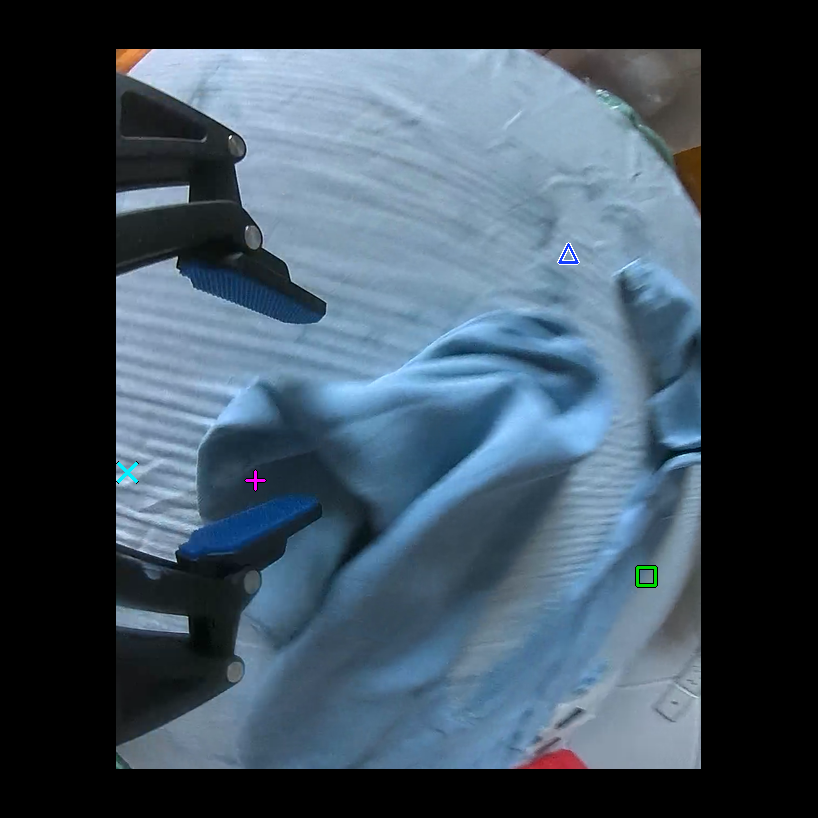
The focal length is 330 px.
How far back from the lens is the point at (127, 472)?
0.132 m.

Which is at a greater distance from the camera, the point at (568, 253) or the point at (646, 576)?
The point at (646, 576) is the farther one.

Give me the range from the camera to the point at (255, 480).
Looks like 0.142 m.

